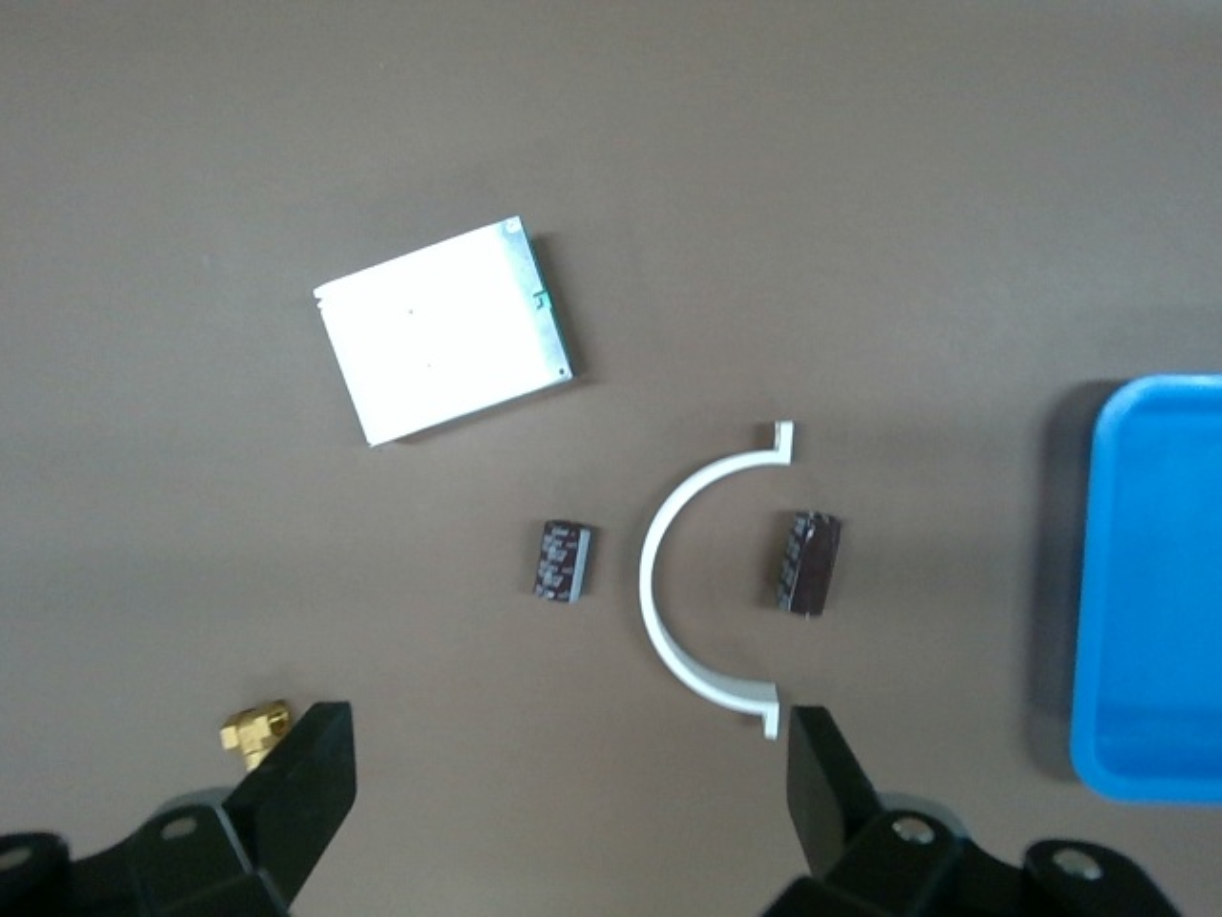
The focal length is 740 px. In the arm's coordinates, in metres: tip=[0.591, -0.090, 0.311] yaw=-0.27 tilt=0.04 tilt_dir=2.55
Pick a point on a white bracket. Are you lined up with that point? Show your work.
White bracket: at (745, 696)
Spot straight below the gripper: (620, 525)
Gap right in the picture ≈ 0.078 m
Gap up in the picture ≈ -0.109 m
Picture right, in the arm's axes = (cos(yaw), sin(yaw)) = (cos(-0.27), sin(-0.27)) = (0.964, -0.267)
Picture up, in the arm's axes = (-sin(yaw), cos(yaw)) = (0.267, 0.964)
Move = gap right × picture right + gap up × picture up = 0.078 × (0.964, -0.267) + (-0.109) × (0.267, 0.964) = (0.046, -0.126) m
Goal = tip + move = (0.591, -0.090) + (0.046, -0.126) = (0.637, -0.216) m
Length of the move = √(0.046² + (-0.126)²) = 0.134 m
Lined up (within 0.02 m)? 0.134 ≥ 0.02, so no
